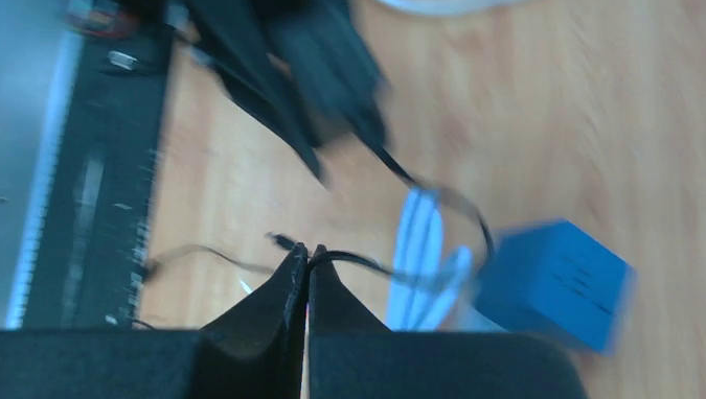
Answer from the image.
### Please report the distance between the lens and the surface at [182, 378]. [m]
Around 0.034 metres.

### Which is at less depth: the surface at [243, 5] or the surface at [697, 233]?
the surface at [243, 5]

### is the surface at [314, 1] nearer to camera compared to the surface at [167, 358]
Answer yes or no.
No.

